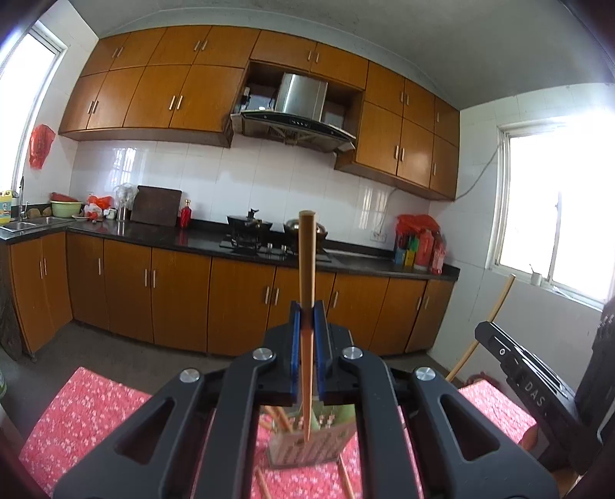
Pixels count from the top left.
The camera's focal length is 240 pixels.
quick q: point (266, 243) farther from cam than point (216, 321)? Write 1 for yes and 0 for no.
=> 1
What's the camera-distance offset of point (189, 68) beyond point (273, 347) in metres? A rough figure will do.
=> about 1.1m
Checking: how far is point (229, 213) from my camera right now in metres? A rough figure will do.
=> about 1.8m
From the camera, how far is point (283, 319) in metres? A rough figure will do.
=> about 1.4m
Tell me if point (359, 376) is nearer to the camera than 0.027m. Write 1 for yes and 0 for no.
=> 0
